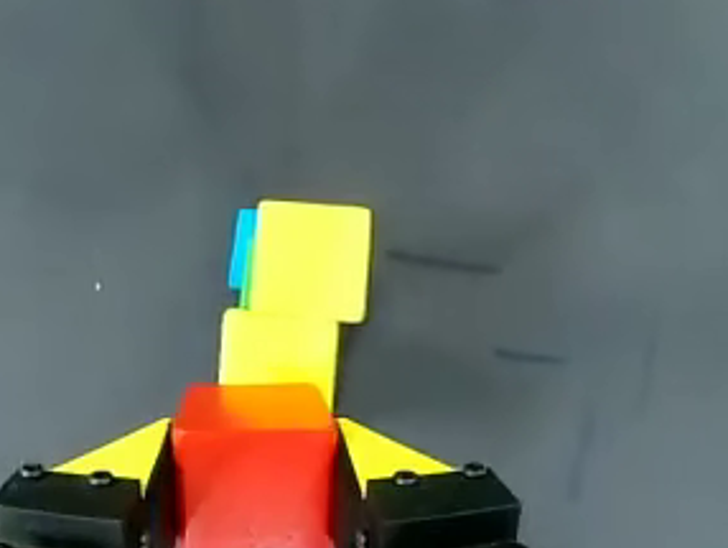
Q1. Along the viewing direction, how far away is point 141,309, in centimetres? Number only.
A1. 21.3

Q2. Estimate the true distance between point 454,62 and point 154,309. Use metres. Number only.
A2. 0.176

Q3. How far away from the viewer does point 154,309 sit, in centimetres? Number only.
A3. 21.3

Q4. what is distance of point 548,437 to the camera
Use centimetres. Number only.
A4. 24.4

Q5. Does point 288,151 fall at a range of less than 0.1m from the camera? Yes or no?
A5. no

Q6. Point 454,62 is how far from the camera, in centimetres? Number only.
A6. 23.8

